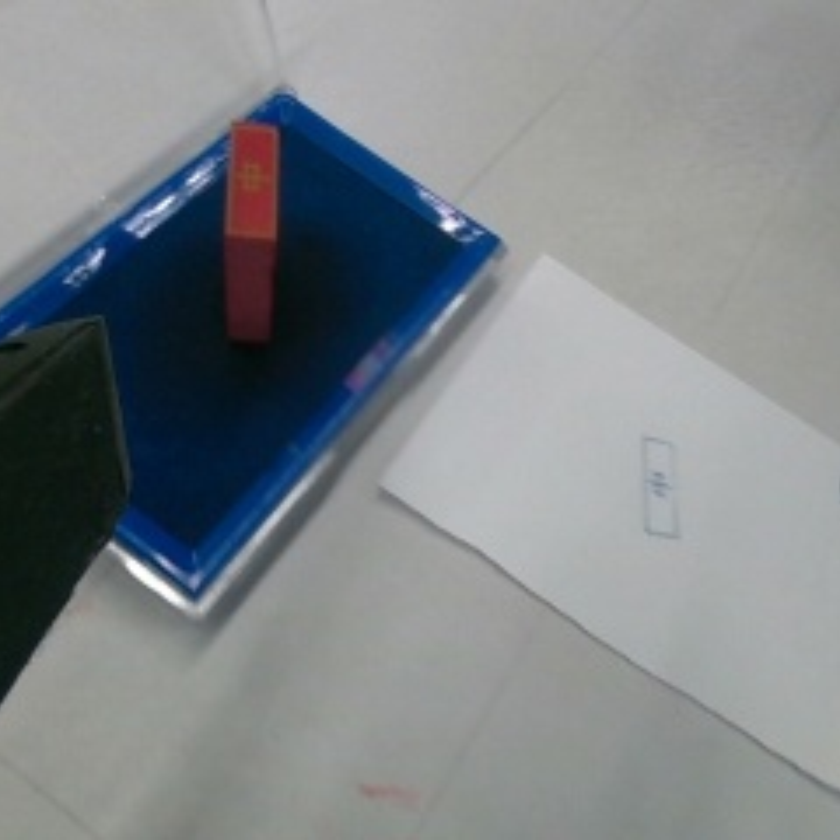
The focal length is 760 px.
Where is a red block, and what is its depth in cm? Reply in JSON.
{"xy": [250, 225], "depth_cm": 15.7}
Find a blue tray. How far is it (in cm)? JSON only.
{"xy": [239, 411], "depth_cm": 18.5}
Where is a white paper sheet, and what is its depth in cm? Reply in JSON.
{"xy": [600, 463], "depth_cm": 21.9}
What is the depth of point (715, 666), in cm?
20.0
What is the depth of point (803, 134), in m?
0.311
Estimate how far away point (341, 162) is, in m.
0.227
